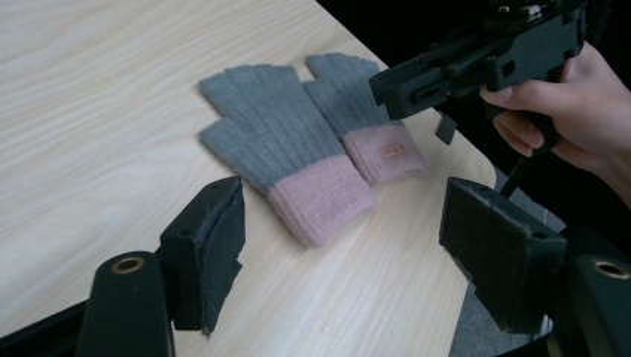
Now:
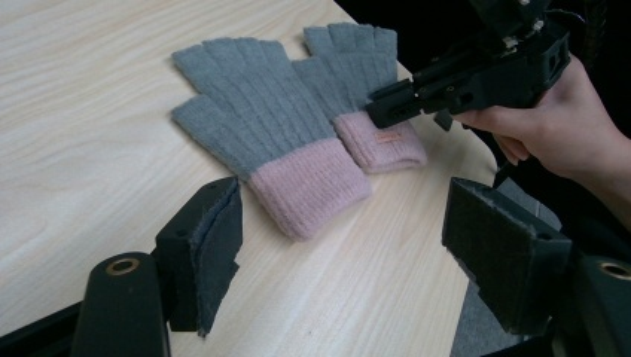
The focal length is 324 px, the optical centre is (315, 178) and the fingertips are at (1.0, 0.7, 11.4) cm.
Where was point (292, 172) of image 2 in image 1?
[305, 186]
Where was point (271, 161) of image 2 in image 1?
[287, 176]
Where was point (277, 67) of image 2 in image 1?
[290, 90]
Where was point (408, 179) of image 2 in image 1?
[411, 190]
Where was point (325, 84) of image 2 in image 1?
[334, 102]
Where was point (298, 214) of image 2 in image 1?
[311, 224]
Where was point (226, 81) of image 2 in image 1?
[246, 104]
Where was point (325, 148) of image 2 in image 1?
[334, 163]
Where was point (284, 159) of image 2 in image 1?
[298, 175]
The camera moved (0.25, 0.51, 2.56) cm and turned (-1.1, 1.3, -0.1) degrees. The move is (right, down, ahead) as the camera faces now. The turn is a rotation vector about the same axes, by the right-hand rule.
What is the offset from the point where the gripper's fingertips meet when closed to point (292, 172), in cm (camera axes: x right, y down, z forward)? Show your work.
Same point in image 1: (305, 186)
Lens distortion: small
Without the rotation = (305, 186) rotated by (1.1, -1.3, 0.1) degrees = (298, 180)
Disparity in y = 180 - 172 = 8 px, too small to triangulate
Depth by eye ≈ 20.6 cm
Right of the camera = (x - centre x) × depth / focal length = (292 - 315) × 20.6 / 324 = -1.5 cm
Down from the camera = (y - centre y) × depth / focal length = (172 - 178) × 20.6 / 324 = -0.4 cm
Offset = (right, down, depth) - fingertips = (-1.5, -0.4, 20.6) - (1.0, 0.7, 11.4) = (-2.5, -1.1, 9.2) cm
Between the fingers? no
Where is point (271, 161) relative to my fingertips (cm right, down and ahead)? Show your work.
Same point in image 1: (287, 176)
Lens distortion: small
Without the rotation = (287, 176) rotated by (1.1, -1.3, 0.1) degrees = (280, 170)
Disparity in x = 280 - 271 = 9 px, too small to triangulate
Depth by eye ≈ 20.4 cm
Right of the camera = (x - centre x) × depth / focal length = (271 - 315) × 20.4 / 324 = -2.8 cm
Down from the camera = (y - centre y) × depth / focal length = (161 - 178) × 20.4 / 324 = -1.1 cm
Offset = (right, down, depth) - fingertips = (-2.8, -1.1, 20.4) - (1.0, 0.7, 11.4) = (-3.8, -1.8, 9.0) cm
Between the fingers? no
